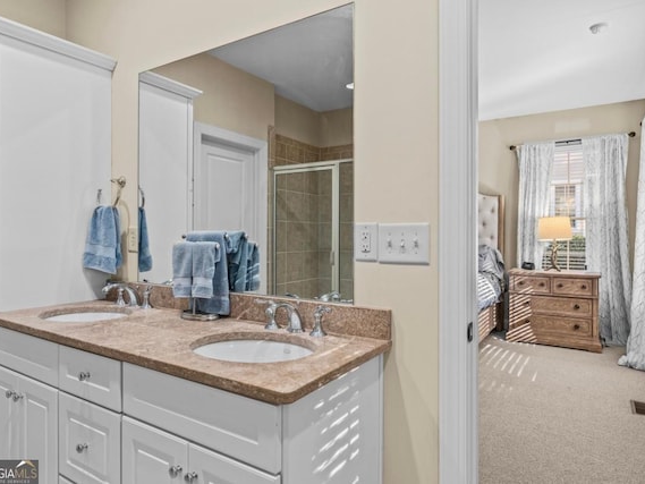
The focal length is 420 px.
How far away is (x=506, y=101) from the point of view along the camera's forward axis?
4.56 metres

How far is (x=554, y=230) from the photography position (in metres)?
4.45

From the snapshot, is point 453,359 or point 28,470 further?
point 28,470

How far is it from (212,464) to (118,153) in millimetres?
1749

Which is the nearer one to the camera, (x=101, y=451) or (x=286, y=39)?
(x=101, y=451)

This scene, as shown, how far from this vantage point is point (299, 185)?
1662mm

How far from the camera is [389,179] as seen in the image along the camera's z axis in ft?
4.58

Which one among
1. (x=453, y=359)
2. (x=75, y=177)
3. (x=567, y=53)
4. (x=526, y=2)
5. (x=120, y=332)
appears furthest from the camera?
(x=567, y=53)

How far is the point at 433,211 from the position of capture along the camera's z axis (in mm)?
1316

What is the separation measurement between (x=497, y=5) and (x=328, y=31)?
1679mm

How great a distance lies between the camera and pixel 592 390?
3169mm

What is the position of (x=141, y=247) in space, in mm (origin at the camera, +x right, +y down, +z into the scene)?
(-913, 29, 2151)

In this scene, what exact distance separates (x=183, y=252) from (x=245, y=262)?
0.82 ft

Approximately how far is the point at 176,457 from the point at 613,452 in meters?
2.32

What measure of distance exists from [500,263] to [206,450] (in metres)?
4.52

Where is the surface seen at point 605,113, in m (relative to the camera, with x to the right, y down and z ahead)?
(3.14, -1.42, 4.65)

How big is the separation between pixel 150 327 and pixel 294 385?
864 mm

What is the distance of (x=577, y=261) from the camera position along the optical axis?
4.91 meters

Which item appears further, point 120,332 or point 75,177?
point 75,177

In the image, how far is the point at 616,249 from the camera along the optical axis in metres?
4.53

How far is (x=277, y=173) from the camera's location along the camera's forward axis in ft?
5.59

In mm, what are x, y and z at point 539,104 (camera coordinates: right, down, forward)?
(2407, -1524, 4684)

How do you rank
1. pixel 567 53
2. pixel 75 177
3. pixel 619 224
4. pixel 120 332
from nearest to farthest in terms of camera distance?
1. pixel 120 332
2. pixel 75 177
3. pixel 567 53
4. pixel 619 224
